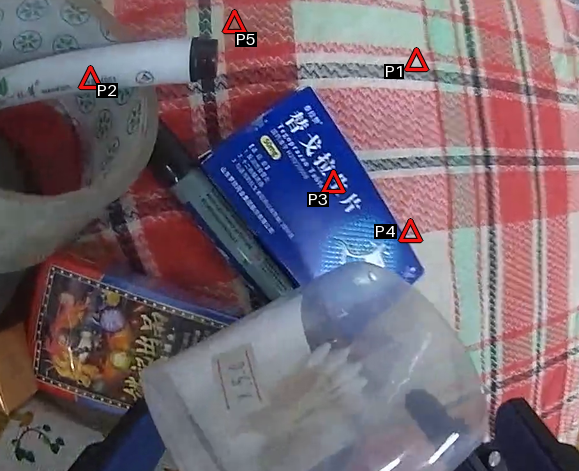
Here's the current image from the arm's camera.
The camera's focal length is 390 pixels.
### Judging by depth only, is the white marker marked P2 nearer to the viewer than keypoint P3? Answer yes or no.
yes

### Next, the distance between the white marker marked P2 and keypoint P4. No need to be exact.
166mm

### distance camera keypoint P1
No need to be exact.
190mm

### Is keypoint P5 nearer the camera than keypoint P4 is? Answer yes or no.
yes

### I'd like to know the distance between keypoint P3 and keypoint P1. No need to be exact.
91mm

